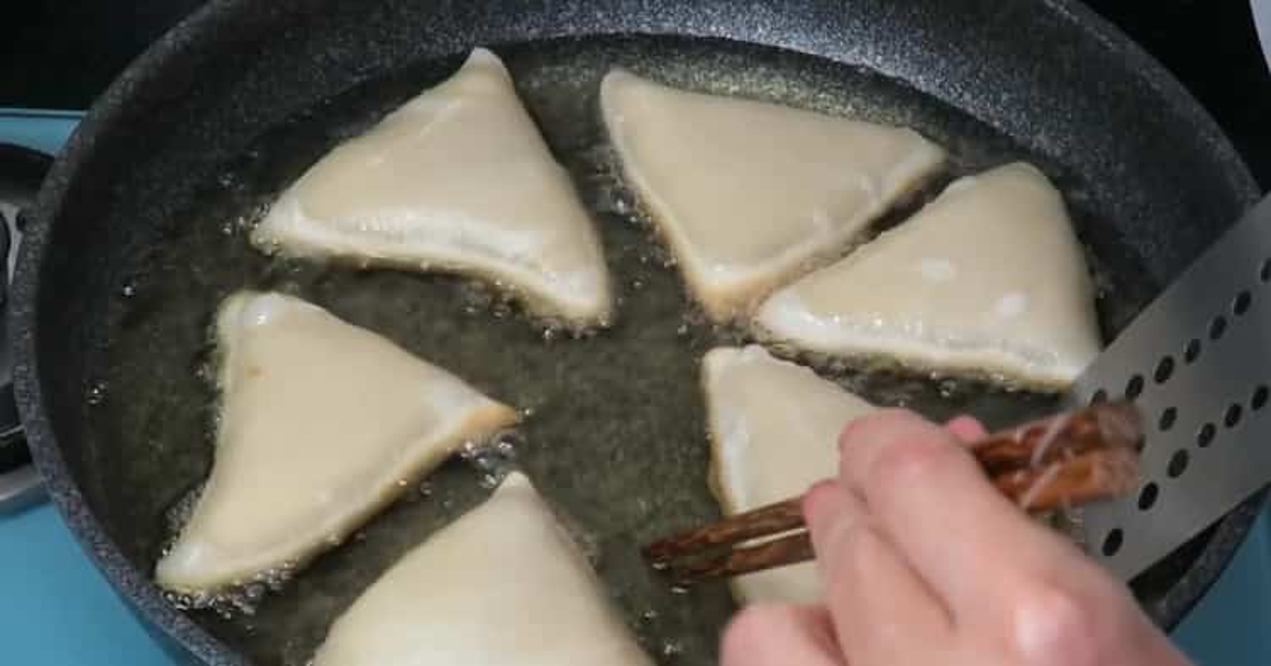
depth from camera for the triangular pastry seen at (x=453, y=199)
Answer in millimeters. approx. 768 mm
how far away is the frying pastry seen at (x=312, y=438) from the triangular pastry seen at (x=453, y=199)
Answer in millimeters. approx. 104 mm
Set the gripper width for the triangular pastry seen at (x=453, y=199): how wide is it? Answer in millimeters. approx. 96 mm
Is the frying pastry seen at (x=312, y=438)'s width bigger than 30 mm? (Y/N) Y
